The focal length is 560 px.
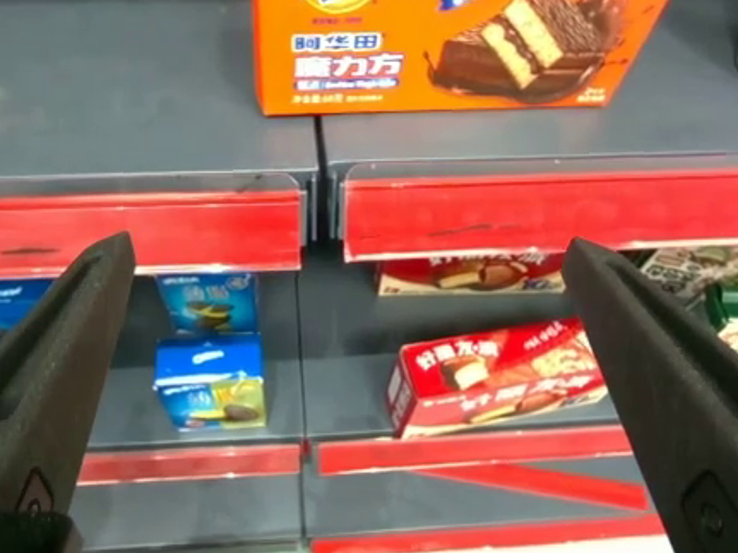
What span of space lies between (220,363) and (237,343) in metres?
0.026

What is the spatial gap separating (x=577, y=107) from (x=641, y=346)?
0.226 m

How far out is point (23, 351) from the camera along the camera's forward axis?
3.23 inches

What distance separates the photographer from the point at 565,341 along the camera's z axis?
1.870ft

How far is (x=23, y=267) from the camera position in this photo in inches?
10.23

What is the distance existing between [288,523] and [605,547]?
56.3cm

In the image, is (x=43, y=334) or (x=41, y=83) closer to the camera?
(x=43, y=334)

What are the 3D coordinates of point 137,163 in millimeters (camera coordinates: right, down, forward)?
(-114, -56, 263)

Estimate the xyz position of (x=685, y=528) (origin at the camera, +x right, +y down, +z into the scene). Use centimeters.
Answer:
(4.7, 3.8, 8.9)

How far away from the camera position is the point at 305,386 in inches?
24.78

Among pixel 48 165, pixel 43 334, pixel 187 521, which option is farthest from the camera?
pixel 187 521

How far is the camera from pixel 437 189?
10.53 inches

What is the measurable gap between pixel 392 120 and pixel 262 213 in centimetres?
8.2

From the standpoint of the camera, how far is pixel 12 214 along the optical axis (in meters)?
0.245

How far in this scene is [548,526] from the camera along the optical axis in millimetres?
957

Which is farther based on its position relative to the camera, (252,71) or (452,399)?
(452,399)

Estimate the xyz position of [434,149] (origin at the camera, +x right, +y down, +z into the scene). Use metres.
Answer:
(0.031, -0.062, 0.277)

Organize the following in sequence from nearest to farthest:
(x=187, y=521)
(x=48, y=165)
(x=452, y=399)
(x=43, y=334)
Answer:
(x=43, y=334)
(x=48, y=165)
(x=452, y=399)
(x=187, y=521)

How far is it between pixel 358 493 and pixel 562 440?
0.409m

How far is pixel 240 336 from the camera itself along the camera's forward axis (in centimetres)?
52.2

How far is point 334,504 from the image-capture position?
3.015 feet

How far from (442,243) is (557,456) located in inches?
18.22

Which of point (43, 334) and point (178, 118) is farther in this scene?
point (178, 118)
